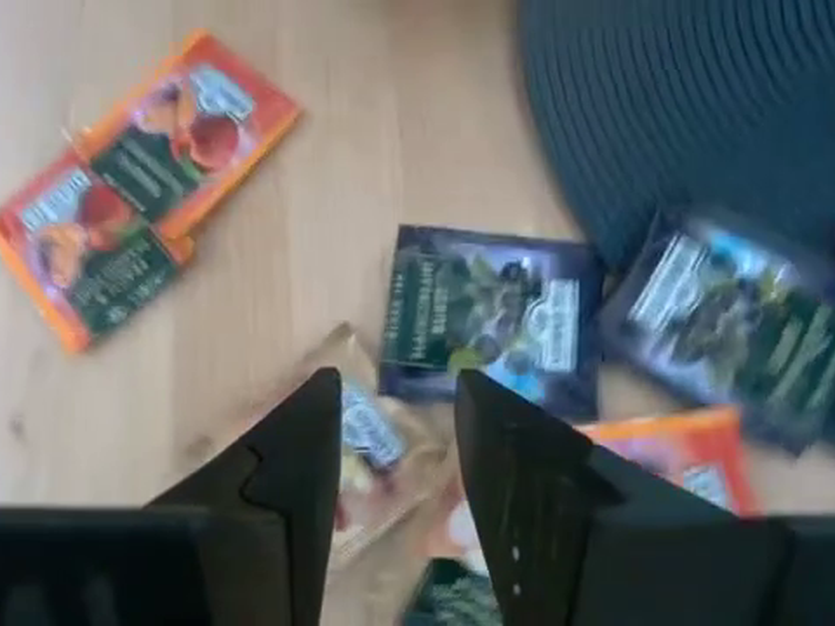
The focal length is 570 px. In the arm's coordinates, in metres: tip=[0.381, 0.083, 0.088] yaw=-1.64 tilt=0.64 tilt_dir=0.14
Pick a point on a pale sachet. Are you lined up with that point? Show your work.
Pale sachet: pixel (359, 418)
Going straight down, the gripper lands at: (419, 434)
Offset right in the picture: about -0.020 m
Offset up in the picture: about 0.006 m
Picture right, in the arm's axes = (cos(yaw), sin(yaw)) = (cos(-1.64), sin(-1.64)) = (-0.069, -0.998)
Picture up, in the arm's axes = (-sin(yaw), cos(yaw)) = (0.998, -0.069)
Move = offset right * picture right + offset up * picture up = -0.020 * (-0.069, -0.998) + 0.006 * (0.998, -0.069) = (0.007, 0.020) m
Goal = tip + move = (0.381, 0.083) + (0.007, 0.020) = (0.388, 0.103) m
Distance to move = sqrt(0.007^2 + 0.020^2) = 0.021 m
Lined up (within 0.02 m)? 0.021 >= 0.02, so no
